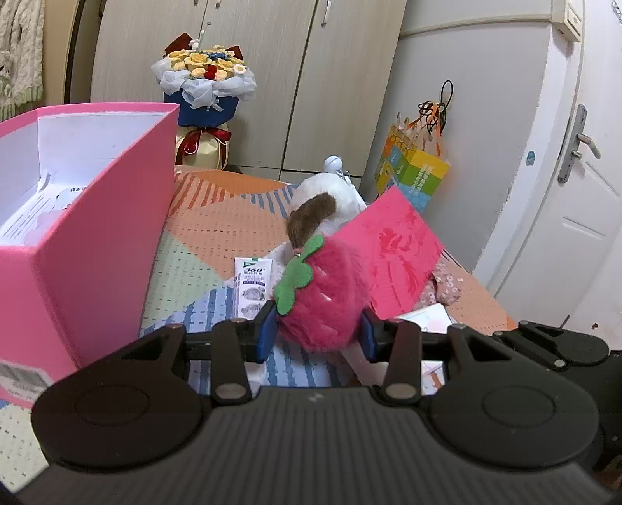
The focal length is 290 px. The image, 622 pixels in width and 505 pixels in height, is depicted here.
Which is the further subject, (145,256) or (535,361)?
(145,256)

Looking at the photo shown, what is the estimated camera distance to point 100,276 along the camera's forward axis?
91 mm

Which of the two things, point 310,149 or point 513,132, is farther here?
point 310,149

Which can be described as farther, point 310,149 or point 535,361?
point 310,149

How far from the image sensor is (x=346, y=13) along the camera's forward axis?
770mm

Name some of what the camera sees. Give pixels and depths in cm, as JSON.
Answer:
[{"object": "patchwork bedspread", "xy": [218, 225], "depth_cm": 28.9}, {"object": "small white tube", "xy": [252, 286], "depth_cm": 20.5}, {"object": "open pink box", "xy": [105, 218], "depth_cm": 9.6}, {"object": "fuzzy pink strawberry plush", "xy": [325, 295], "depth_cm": 13.6}]

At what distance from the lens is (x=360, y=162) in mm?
1113

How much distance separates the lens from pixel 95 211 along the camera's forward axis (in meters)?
0.084

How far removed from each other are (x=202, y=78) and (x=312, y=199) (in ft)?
1.687

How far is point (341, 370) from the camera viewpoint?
0.564 ft

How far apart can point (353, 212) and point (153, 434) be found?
248mm

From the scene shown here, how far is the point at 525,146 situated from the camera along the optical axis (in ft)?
1.570

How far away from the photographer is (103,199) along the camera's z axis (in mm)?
91

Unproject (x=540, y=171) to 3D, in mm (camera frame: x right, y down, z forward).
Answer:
(532, -160, 512)

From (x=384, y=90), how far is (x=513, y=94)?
0.574m

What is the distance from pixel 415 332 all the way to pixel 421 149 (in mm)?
715

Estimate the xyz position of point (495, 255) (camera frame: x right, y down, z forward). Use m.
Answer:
(0.443, 0.038, 0.611)

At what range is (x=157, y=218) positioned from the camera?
0.223 meters
